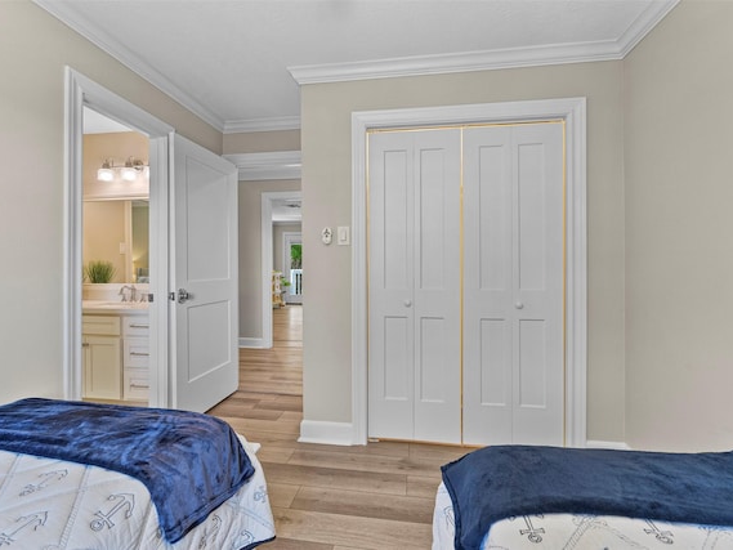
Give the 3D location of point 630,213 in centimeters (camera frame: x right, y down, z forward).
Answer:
(149, -35, 223)

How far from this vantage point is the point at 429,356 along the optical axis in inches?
99.8

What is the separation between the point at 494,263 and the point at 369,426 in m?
1.35

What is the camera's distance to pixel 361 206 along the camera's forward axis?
2.50 metres

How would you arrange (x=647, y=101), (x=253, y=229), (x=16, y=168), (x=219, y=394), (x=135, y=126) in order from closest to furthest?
(x=16, y=168) → (x=647, y=101) → (x=135, y=126) → (x=219, y=394) → (x=253, y=229)

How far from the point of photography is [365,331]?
99.5 inches

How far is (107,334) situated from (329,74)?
2.70 meters

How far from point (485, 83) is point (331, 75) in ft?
3.18

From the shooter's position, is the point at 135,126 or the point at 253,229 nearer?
the point at 135,126

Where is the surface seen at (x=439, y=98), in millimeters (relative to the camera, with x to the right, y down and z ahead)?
(460, -1109, 2446)

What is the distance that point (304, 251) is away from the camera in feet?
8.47

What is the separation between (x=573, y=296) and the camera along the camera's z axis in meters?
2.35

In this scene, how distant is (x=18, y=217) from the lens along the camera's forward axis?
1678 millimetres

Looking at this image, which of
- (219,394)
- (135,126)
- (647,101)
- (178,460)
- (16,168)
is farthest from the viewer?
(219,394)

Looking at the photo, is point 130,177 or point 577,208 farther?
point 130,177

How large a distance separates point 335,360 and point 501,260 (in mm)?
1246

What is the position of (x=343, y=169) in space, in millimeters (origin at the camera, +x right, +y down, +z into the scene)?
(-153, -691, 2532)

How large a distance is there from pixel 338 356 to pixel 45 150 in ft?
6.28

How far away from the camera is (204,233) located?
304cm

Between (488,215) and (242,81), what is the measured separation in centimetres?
192

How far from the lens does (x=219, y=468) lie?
130 cm

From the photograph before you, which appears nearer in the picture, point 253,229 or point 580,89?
point 580,89

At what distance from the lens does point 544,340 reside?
2427 millimetres
